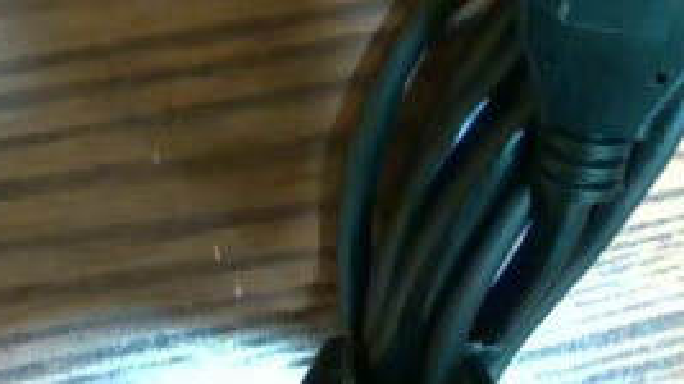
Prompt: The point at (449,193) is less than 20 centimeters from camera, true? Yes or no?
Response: yes

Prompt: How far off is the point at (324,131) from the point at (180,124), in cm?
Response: 1.6 centimeters

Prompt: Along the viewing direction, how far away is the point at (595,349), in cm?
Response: 11.3 centimeters

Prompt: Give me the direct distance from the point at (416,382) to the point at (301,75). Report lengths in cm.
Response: 3.6 centimeters

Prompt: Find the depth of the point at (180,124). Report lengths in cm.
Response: 9.5 centimeters

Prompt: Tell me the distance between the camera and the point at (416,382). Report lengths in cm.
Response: 9.3 centimeters

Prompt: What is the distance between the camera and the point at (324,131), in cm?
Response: 9.7 centimeters

